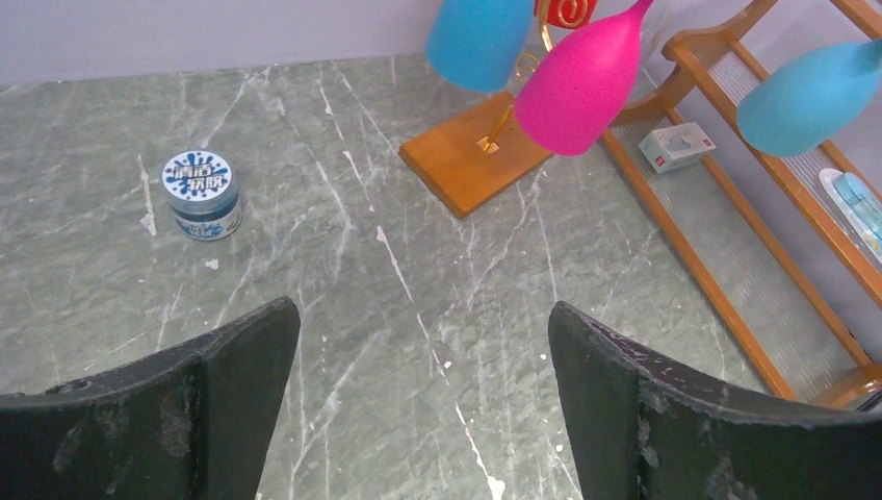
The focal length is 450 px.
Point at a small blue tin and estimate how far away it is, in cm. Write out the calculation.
Pixel: (200, 186)
Endpoints: (190, 151), (216, 238)
Apparent size = sqrt((216 - 190)^2 + (238 - 151)^2) = 91 px
Actual size ≈ 8.6 cm
Distance from the camera = focal length * actual size / apparent size = 450 * 8.6 / 91 = 42.5 cm
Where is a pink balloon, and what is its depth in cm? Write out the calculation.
Pixel: (571, 99)
Endpoints: (559, 44), (627, 97)
Apparent size = sqrt((627 - 559)^2 + (97 - 44)^2) = 86 px
Actual size ≈ 7.0 cm
Distance from the camera = focal length * actual size / apparent size = 450 * 7.0 / 86 = 36.6 cm
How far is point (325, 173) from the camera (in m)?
0.54
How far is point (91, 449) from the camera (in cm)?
6.1
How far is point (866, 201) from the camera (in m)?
0.52
